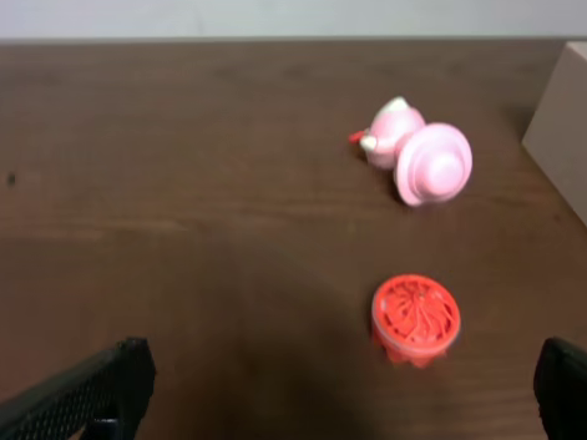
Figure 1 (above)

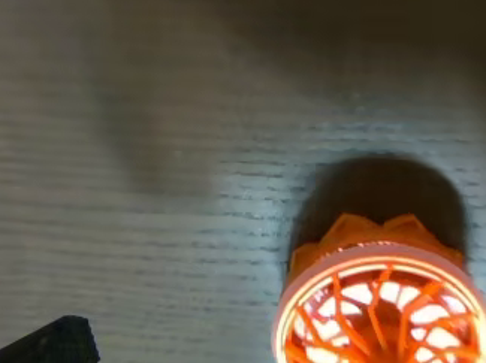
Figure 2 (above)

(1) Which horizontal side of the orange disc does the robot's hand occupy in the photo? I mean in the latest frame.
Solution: left
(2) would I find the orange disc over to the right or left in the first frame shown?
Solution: right
